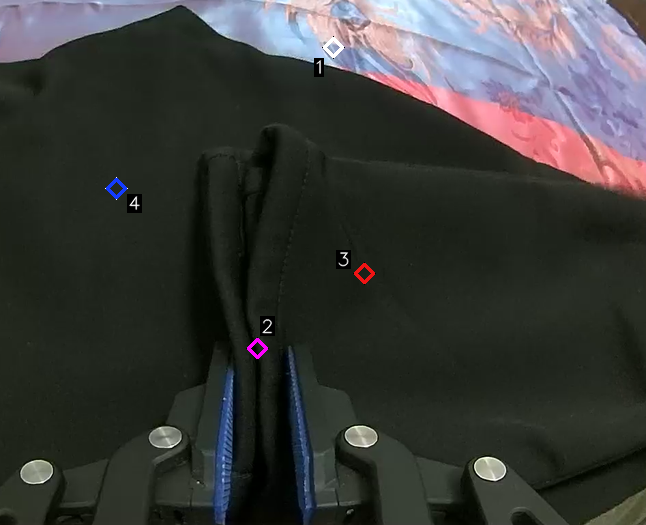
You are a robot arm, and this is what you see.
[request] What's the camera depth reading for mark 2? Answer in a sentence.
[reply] I'd estimate 0.11 meters.
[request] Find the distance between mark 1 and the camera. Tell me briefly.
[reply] Somewhere near 0.24 meters.
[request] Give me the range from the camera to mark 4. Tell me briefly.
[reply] Close to 0.13 meters.
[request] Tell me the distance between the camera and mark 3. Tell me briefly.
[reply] Approximately 0.15 meters.
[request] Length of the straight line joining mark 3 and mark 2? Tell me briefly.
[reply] Estimated: 0.05 meters.
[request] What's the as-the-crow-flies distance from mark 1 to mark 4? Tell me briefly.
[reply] roughly 0.17 meters
